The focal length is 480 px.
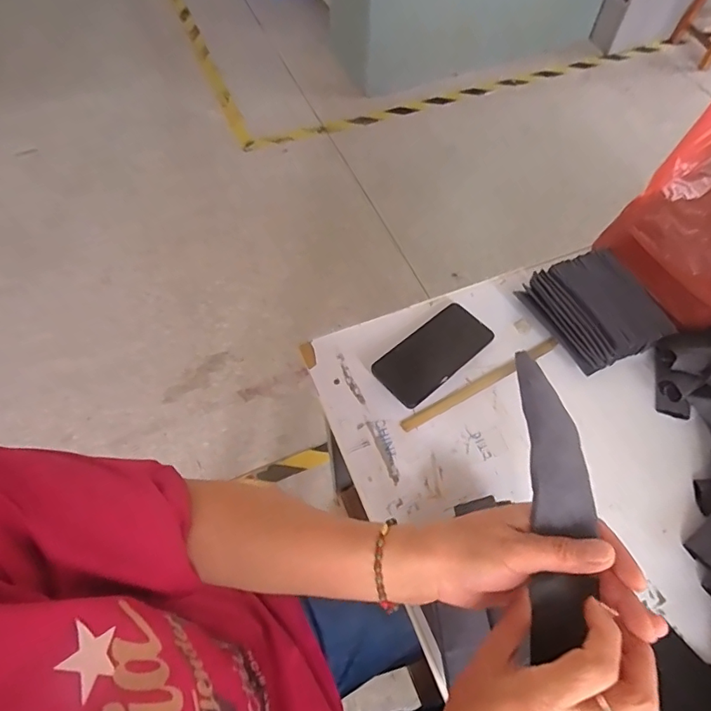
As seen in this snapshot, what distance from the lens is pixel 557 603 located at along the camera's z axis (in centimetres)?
31.6

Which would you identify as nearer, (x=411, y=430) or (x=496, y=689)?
(x=496, y=689)

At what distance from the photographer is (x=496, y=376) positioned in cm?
63.5

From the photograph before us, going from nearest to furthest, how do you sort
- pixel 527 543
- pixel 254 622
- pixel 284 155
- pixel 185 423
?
pixel 527 543, pixel 254 622, pixel 185 423, pixel 284 155

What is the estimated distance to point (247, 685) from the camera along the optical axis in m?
0.330

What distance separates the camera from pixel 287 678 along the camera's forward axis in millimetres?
422

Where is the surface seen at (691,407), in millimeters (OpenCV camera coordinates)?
(428, 66, 602)

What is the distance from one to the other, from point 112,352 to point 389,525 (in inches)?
56.15

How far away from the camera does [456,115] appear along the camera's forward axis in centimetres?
211.9

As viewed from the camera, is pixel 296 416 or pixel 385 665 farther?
pixel 296 416

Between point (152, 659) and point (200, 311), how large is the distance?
1439 millimetres

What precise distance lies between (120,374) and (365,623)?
1.243m

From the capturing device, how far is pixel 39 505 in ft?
0.924

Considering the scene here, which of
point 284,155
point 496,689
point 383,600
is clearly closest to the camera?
point 496,689

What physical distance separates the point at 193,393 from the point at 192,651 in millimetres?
1274

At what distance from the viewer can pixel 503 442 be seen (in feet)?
1.936

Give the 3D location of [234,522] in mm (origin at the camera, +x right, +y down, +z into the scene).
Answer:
(-94, 131, 377)

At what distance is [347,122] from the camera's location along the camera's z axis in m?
2.183

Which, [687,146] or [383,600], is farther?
[687,146]

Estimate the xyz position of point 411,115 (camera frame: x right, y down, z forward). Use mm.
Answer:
(244, -1048, 2153)

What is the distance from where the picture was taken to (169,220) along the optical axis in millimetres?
1942

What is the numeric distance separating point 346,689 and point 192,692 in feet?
1.256

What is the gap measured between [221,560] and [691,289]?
2.031ft
